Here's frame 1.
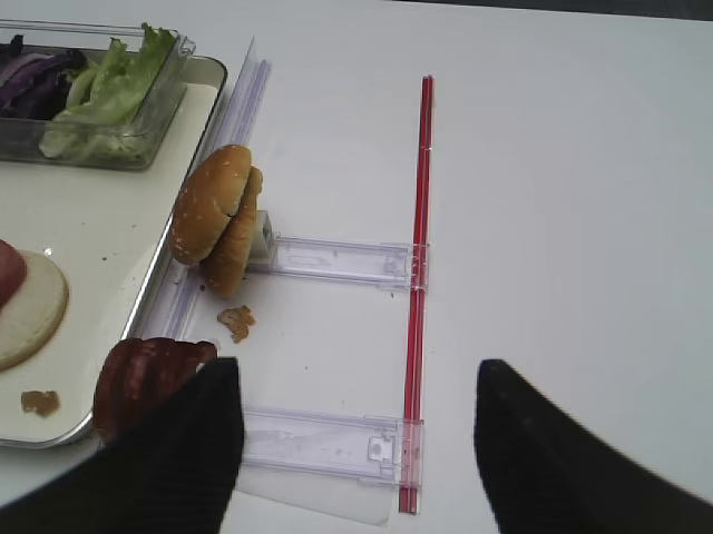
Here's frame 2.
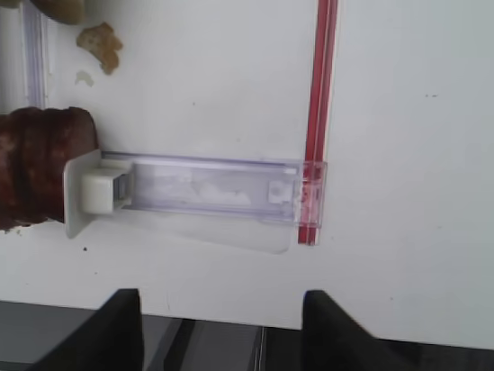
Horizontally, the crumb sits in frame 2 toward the left.
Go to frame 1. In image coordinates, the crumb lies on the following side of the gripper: left.
